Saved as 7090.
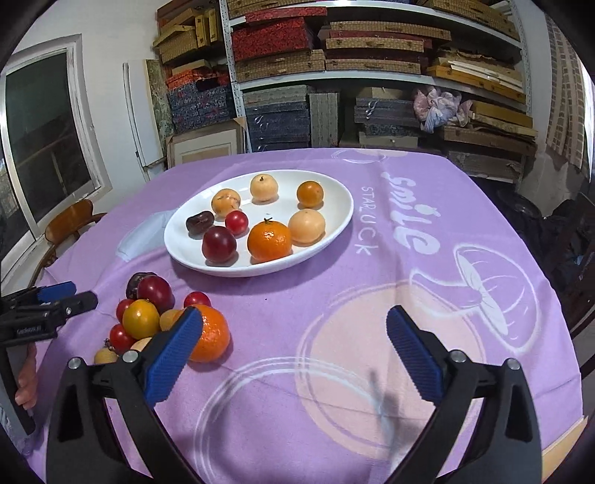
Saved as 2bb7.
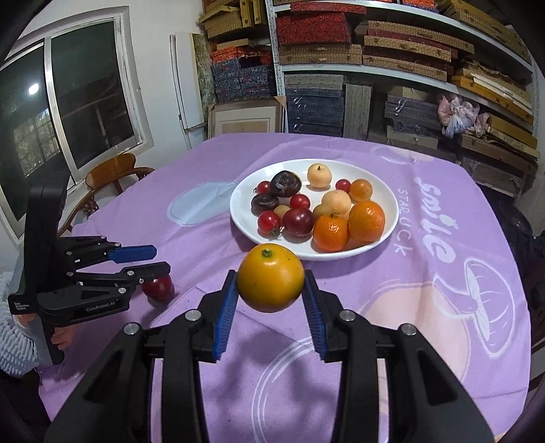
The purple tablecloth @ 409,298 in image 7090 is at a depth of 188 mm.
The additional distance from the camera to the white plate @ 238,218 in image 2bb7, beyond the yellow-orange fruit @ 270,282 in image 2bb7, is 193 mm.
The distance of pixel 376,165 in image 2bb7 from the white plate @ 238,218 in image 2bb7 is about 370 mm.
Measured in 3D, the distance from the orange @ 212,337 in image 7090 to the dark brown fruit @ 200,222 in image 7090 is 184 mm.
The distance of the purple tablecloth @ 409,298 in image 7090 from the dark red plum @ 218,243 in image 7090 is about 200 mm.
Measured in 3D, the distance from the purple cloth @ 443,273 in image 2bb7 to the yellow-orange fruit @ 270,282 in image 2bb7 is 258 mm.
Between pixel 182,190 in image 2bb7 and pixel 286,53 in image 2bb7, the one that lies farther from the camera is pixel 286,53 in image 2bb7.
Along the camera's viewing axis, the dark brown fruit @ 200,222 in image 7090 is 291 mm out.
